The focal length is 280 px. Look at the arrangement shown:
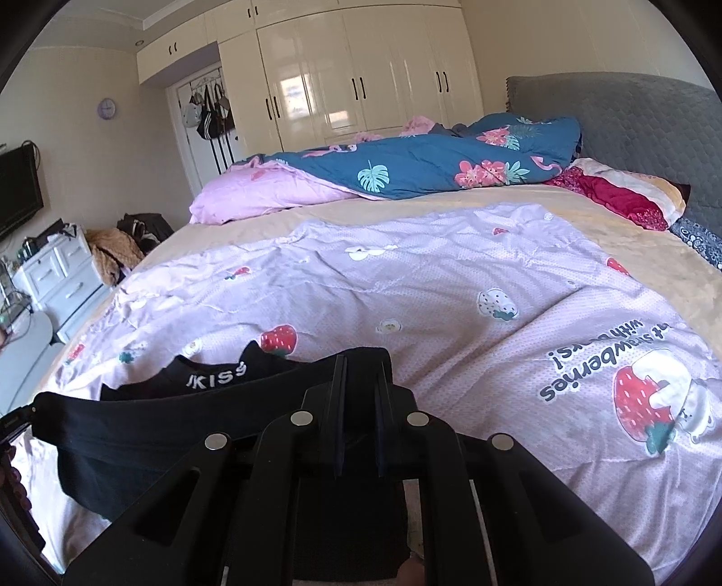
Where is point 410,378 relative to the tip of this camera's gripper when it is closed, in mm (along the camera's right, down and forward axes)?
(51, 47, 137)

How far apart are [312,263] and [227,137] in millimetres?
3064

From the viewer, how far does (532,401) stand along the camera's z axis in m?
0.210

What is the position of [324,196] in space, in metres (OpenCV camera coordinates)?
(-0.130, -0.372, 0.987)

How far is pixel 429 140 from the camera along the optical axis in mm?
814

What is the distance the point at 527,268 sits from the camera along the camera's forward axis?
0.387 meters

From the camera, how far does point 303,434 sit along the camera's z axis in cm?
7.1

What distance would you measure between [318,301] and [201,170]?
11.017 feet

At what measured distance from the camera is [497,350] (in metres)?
0.264

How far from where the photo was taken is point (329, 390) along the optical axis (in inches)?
3.68

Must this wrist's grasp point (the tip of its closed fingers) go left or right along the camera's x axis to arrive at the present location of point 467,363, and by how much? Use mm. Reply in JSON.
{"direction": "right", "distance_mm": 111}

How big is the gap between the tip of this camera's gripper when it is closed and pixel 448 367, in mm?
168

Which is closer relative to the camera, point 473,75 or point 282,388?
point 282,388

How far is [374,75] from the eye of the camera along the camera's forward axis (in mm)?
1900

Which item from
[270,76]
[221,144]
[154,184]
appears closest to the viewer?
[270,76]

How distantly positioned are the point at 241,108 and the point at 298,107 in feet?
1.796

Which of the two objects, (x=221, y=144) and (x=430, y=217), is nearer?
(x=430, y=217)

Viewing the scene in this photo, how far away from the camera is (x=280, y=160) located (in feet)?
3.510

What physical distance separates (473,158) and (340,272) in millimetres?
664

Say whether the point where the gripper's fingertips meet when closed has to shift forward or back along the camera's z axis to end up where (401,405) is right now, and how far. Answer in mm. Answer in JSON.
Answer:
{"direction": "back", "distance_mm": 44}

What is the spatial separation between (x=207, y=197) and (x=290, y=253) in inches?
31.52

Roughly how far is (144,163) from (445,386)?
3114 mm

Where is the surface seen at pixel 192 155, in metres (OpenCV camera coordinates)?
(-2.029, -1.707, 2.604)

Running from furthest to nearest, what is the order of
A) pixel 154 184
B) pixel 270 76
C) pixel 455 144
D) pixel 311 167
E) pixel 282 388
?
pixel 154 184 → pixel 270 76 → pixel 311 167 → pixel 455 144 → pixel 282 388

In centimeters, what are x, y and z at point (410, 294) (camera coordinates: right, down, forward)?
(7.4, -0.3, 39.1)

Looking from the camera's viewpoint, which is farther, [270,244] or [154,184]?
[154,184]

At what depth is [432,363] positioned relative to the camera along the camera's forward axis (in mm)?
277
